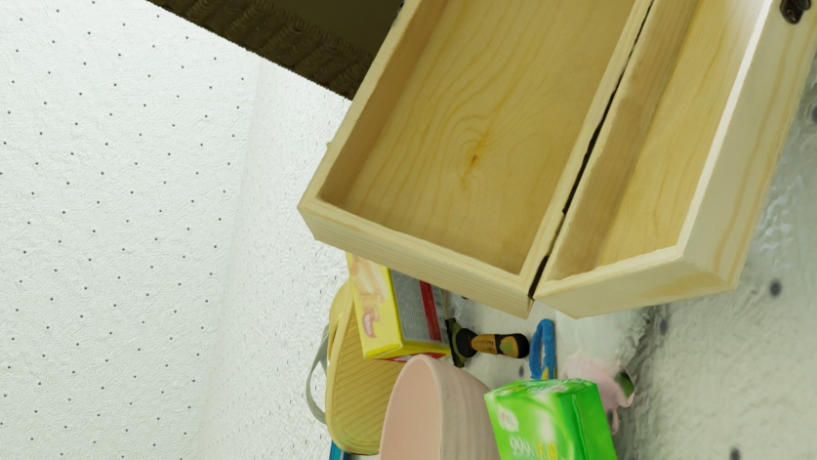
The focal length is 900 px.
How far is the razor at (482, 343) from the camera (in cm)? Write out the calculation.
Edge pixels: (450, 352), (530, 340)
Actual span across the view ≈ 6.3 cm
Span in the image = √((530 − 450)² + (352 − 340)²) = 81 px
Distance = focal length × actual span / span in the image = 900 × 6.3 / 81 = 70.0 cm
